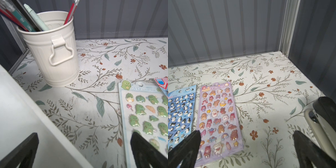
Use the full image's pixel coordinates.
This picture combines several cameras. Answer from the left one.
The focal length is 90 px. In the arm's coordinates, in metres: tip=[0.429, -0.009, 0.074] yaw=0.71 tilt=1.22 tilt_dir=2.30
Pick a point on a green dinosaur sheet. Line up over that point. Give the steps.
Green dinosaur sheet: at (153, 116)
Going straight down, the gripper lands at: (86, 149)
Gap right in the image ≈ 0.114 m
Gap up in the image ≈ 0.043 m
Image right, in the arm's axes = (cos(yaw), sin(yaw)) = (cos(0.71), sin(0.71)) = (0.758, 0.652)
Image up, in the arm's axes = (-sin(yaw), cos(yaw)) = (-0.652, 0.758)
Move = gap right * image right + gap up * image up = 0.114 * (0.758, 0.652) + 0.043 * (-0.652, 0.758) = (0.058, 0.107) m
New position = tip + move = (0.429, -0.009) + (0.058, 0.107) = (0.487, 0.098) m
Distance to move = sqrt(0.058^2 + 0.107^2) = 0.122 m
Lined up before moving (within 0.02 m)? 0.122 >= 0.02, so no
